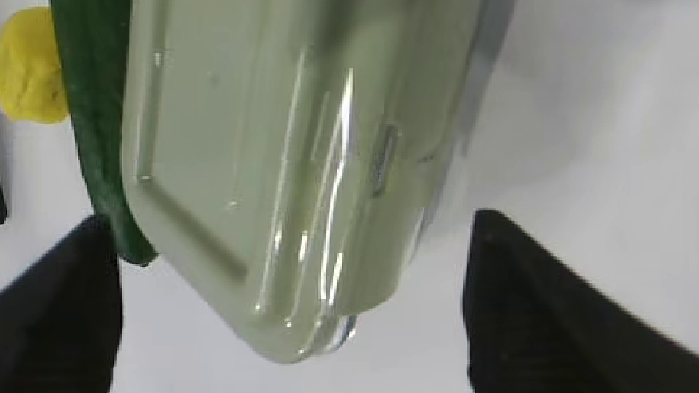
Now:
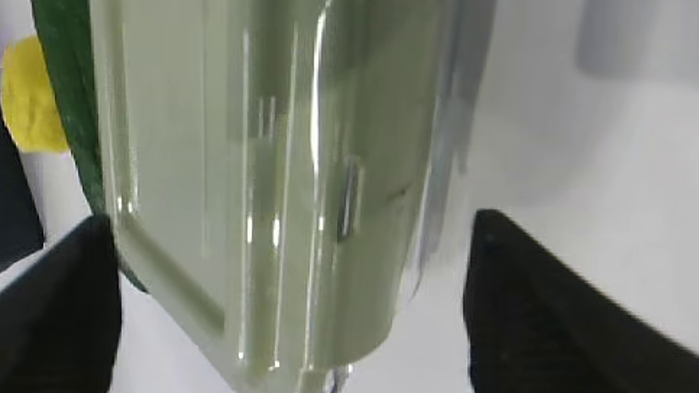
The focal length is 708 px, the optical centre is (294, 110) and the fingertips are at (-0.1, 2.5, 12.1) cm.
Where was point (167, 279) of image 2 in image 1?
[183, 232]
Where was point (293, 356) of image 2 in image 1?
[311, 303]
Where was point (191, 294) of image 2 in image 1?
[209, 248]
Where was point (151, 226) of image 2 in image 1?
[173, 184]
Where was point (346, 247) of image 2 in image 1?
[377, 203]
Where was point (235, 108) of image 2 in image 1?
[288, 74]
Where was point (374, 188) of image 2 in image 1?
[406, 152]
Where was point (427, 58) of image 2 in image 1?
[461, 43]
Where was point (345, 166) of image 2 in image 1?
[386, 131]
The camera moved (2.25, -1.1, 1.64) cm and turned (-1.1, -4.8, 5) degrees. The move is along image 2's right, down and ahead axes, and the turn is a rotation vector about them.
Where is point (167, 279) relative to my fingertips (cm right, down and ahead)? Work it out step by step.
Match in image 1: (183, 232)
Lens distortion: small
Corrected for the turn = (183, 232) rotated by (1.1, 4.8, -5) degrees = (254, 224)
Shift in x = 254 - 167 = 87 px
Pixels from centre = 254 - 294 = -40 px
Depth = (focal length · move right - pixels from centre · move ahead) / shift = (708 · 2.25 - (-40) · 1.64) / 87 = (1593 - (-65.6)) / 87 = 1658.6 / 87 = 19.1 cm
Right of the camera = (x - centre x) · depth / focal length = (167 - 294) · 19.1 / 708 = -3.4 cm
Down from the camera = (y - centre y) · depth / focal length = (279 - 110) · 19.1 / 708 = 4.6 cm
Offset = (right, down, depth) - fingertips = (-3.4, 4.6, 19.1) - (-0.1, 2.5, 12.1) = (-3.3, 2.1, 7.0) cm
Between the fingers? no
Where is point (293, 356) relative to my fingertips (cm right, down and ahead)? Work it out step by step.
Match in image 1: (311, 303)
Lens distortion: small
Corrected for the turn = (311, 303) rotated by (1.1, 4.8, -5) degrees = (387, 285)
Shift in x = 387 - 293 = 94 px
Pixels from centre = 387 - 294 = 93 px
Depth = (focal length · move right - pixels from centre · move ahead) / shift = (708 · 2.25 - 93 · 1.64) / 94 = (1593 - 152.52) / 94 = 1440.48 / 94 = 15.3 cm
Right of the camera = (x - centre x) · depth / focal length = (293 - 294) · 15.3 / 708 = 0.0 cm
Down from the camera = (y - centre y) · depth / focal length = (356 - 110) · 15.3 / 708 = 5.3 cm
Offset = (right, down, depth) - fingertips = (0.0, 5.3, 15.3) - (-0.1, 2.5, 12.1) = (0.1, 2.8, 3.2) cm
Between the fingers? no
